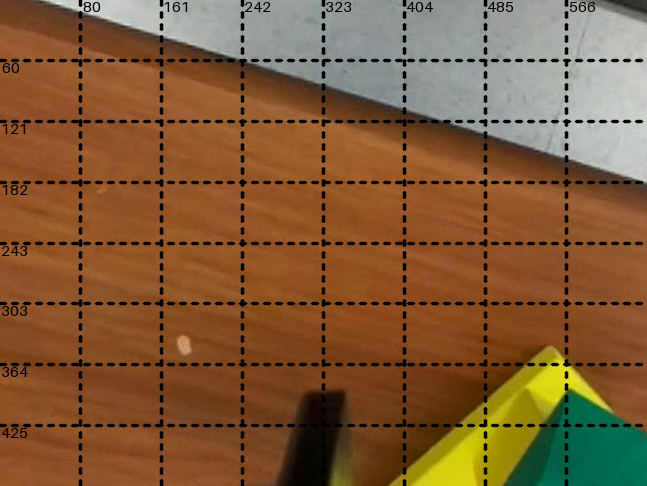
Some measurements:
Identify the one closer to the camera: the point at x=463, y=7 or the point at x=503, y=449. the point at x=503, y=449
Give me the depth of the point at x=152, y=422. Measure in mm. 299 mm
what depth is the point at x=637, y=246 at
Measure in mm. 280 mm
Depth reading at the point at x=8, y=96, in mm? 288 mm
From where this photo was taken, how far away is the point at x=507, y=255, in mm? 283 mm
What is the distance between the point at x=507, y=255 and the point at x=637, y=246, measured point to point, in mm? 39 mm
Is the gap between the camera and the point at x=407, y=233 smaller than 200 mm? no
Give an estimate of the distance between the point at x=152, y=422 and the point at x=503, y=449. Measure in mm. 107 mm
